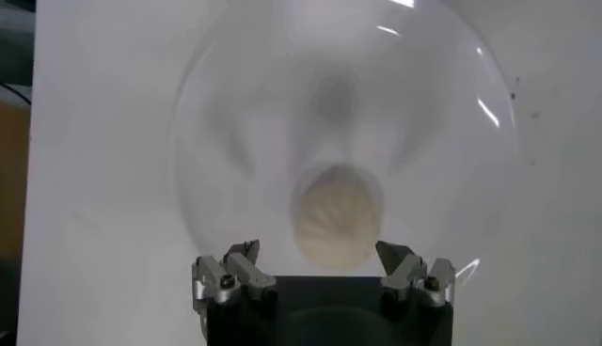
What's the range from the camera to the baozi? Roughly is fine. 30 centimetres
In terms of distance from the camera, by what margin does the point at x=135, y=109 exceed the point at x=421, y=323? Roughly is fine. 14 centimetres
